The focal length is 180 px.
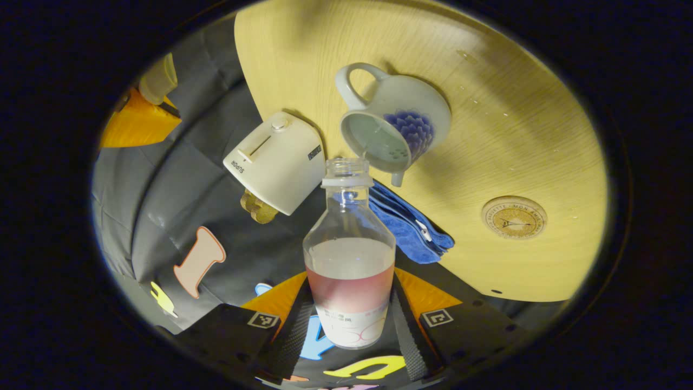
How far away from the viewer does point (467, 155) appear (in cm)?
16.4

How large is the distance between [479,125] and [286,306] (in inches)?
9.18

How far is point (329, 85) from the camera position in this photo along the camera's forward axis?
192 millimetres

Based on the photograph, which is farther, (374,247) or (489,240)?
(489,240)

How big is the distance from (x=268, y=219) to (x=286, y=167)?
0.493 feet

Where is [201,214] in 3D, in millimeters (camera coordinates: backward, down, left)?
(-388, 56, 446)

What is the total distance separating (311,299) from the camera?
0.108m

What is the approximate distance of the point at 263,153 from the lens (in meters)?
0.246

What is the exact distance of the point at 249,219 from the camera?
0.417 m

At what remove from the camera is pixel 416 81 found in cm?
10.6

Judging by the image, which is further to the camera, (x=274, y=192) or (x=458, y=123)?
(x=274, y=192)

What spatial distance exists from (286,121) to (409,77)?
8.88 inches

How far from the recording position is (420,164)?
0.236m

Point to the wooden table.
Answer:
[530, 135]

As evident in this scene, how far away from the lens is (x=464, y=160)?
0.174 m

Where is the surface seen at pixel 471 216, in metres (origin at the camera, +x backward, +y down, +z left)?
(-0.242, 0.035, -0.214)

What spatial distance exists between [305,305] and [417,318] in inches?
2.75

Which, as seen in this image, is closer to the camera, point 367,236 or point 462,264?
point 367,236
